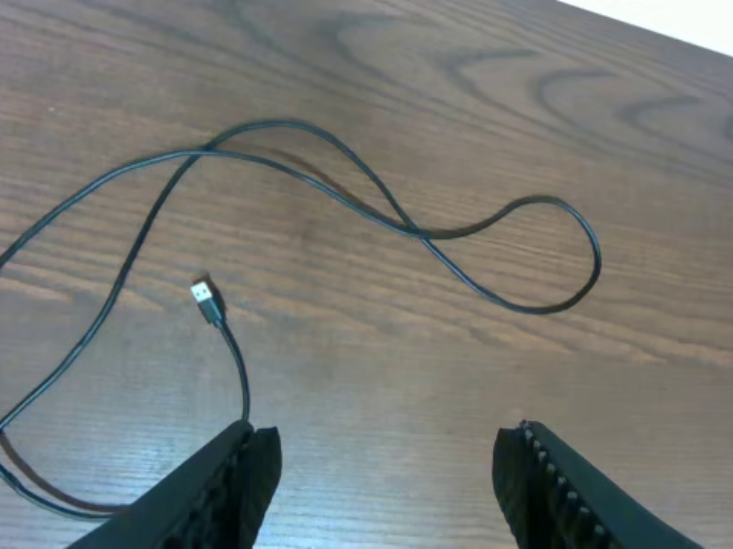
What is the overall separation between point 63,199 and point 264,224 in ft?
0.461

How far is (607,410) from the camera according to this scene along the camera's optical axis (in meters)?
0.440

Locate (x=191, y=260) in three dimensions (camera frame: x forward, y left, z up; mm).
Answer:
(374, 129, 11)

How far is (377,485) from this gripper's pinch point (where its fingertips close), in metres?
0.317

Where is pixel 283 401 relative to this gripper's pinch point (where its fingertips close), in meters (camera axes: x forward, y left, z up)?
(0.281, 0.065, -0.062)

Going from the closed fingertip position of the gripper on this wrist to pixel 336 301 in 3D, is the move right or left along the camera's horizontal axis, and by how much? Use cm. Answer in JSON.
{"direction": "left", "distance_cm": 2.6}

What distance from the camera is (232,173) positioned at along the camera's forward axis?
1.278ft

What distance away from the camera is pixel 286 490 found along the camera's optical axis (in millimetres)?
368

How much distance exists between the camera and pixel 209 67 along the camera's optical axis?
39.6 cm

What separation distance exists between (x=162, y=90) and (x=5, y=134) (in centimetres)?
11.0

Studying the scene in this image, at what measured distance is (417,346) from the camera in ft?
1.333

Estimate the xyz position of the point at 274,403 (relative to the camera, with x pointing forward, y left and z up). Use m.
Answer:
(0.375, 0.069, -0.097)

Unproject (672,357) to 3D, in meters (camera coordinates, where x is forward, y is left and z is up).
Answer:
(0.465, -0.297, -0.081)

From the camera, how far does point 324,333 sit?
1.279 ft

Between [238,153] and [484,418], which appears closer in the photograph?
[238,153]

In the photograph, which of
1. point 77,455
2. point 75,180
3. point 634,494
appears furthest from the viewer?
point 634,494

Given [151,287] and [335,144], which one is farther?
[335,144]

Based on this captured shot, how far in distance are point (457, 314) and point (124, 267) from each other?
25.8cm

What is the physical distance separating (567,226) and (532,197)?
0.044 meters

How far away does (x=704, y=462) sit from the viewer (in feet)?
1.503

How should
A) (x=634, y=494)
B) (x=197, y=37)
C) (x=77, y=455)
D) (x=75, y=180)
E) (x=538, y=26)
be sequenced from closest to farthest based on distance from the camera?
1. (x=77, y=455)
2. (x=75, y=180)
3. (x=197, y=37)
4. (x=634, y=494)
5. (x=538, y=26)

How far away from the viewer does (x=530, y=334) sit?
0.432 m

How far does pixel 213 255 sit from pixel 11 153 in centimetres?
15.3

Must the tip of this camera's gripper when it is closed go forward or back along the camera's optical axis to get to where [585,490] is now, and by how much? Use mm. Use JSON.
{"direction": "back", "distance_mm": 28}

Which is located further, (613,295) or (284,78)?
(613,295)

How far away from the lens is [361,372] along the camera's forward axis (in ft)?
1.288

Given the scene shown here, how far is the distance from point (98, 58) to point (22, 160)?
0.308 ft
